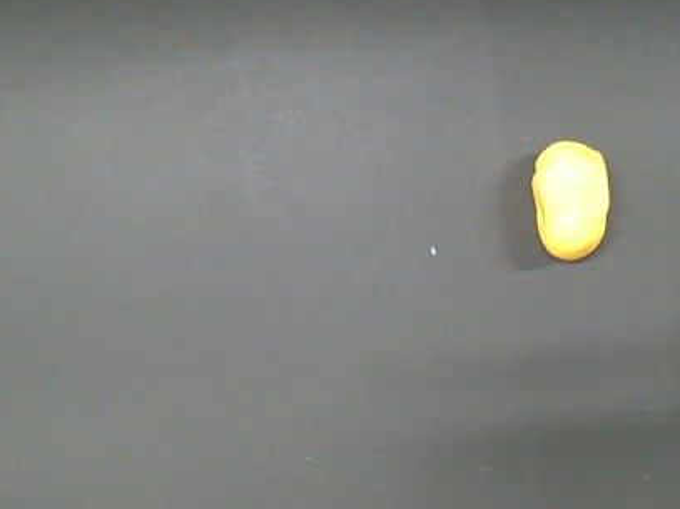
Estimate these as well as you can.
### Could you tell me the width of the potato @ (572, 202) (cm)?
5.9 cm

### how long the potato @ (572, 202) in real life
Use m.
0.094 m

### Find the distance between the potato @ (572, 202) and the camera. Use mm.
497 mm

